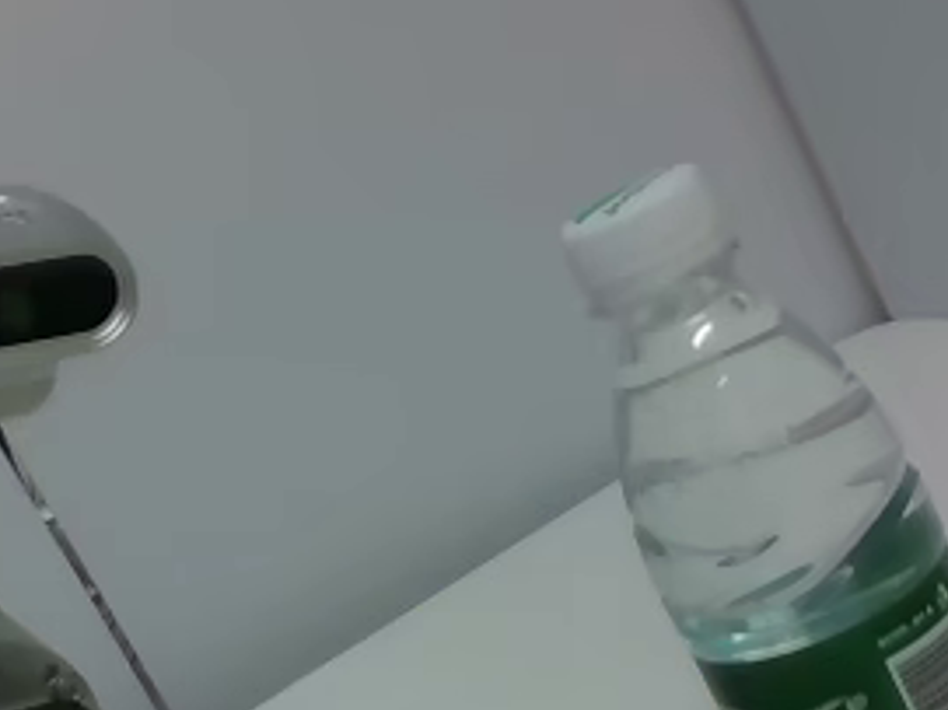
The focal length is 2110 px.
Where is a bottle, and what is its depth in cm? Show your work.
Pixel: (785, 515)
Edges: (680, 627), (927, 504)
Apparent span = √((927 - 680)² + (627 - 504)²) = 276 px
Real span ≈ 5.7 cm
Depth = focal length × real span / apparent span = 2110 × 5.7 / 276 = 43.6 cm
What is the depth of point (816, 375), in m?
0.44
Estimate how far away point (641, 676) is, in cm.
69.6
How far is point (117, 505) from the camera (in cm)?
87.8
